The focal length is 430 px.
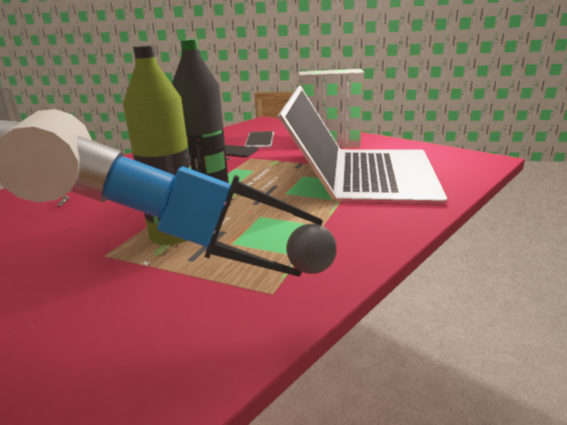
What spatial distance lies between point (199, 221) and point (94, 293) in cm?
25.0

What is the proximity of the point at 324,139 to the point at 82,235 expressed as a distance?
0.563 m

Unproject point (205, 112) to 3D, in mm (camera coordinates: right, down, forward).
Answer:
(-137, -175, 752)

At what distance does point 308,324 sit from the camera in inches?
20.81

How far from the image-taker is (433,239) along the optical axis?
709mm

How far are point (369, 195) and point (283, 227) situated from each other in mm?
201

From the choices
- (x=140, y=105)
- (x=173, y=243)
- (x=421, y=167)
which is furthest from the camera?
(x=421, y=167)

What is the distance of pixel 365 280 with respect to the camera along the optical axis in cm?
61.0

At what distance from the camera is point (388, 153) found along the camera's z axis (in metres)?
1.082

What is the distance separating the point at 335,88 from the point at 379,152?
20.2 centimetres

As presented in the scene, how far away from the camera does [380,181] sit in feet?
2.986

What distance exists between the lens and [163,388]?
1.464 feet

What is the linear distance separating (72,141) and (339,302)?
36.9cm

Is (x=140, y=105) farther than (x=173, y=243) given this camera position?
No

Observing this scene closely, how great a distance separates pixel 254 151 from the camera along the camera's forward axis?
46.26 inches

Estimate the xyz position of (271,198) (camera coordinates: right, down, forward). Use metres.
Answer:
(-0.013, -0.015, 0.474)

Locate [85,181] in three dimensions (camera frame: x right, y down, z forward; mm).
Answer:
(-199, -31, 430)

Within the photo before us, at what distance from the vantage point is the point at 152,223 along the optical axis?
28.03 inches

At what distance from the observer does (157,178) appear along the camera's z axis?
448mm

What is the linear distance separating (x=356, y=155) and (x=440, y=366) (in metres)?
0.947

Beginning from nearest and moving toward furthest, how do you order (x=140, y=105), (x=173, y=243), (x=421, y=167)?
(x=140, y=105)
(x=173, y=243)
(x=421, y=167)

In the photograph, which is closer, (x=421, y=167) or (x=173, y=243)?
(x=173, y=243)
